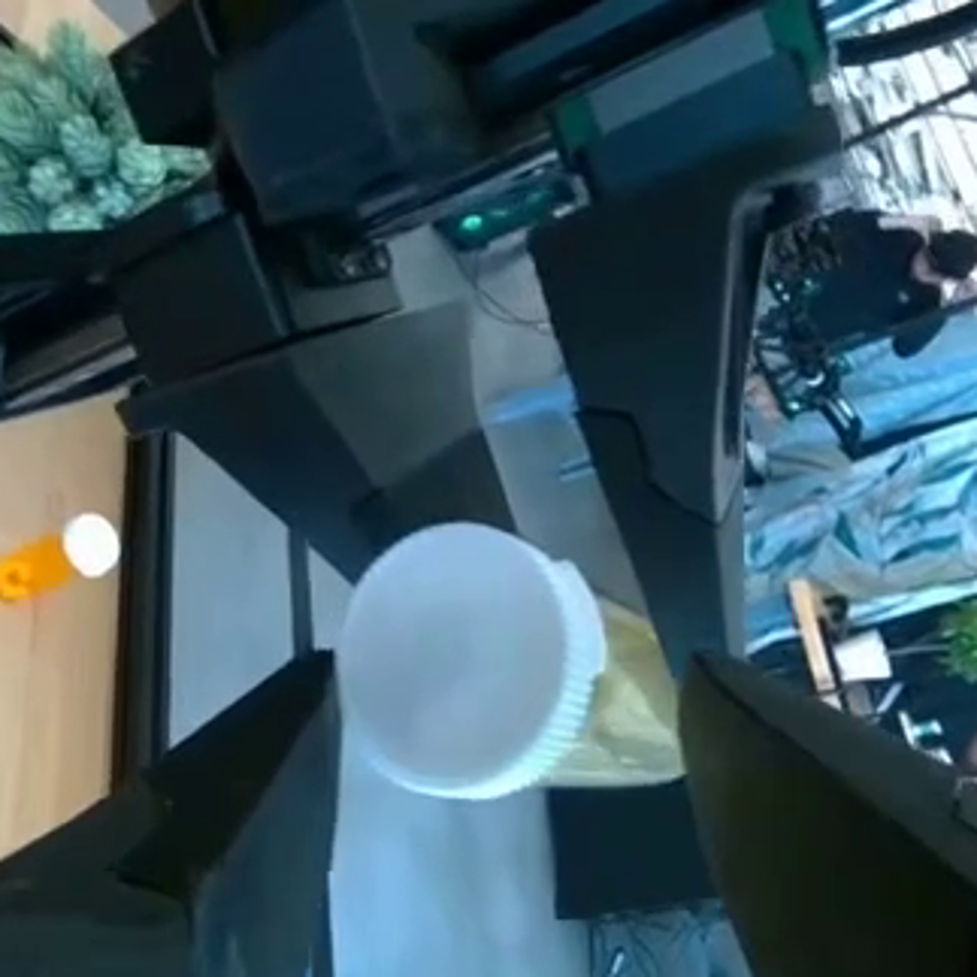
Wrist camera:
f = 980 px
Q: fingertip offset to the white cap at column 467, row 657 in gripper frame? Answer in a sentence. From the current fingertip position, the white cap at column 467, row 657 is reached by moving 0.4 centimetres left, 0.9 centimetres up and 0.7 centimetres back.
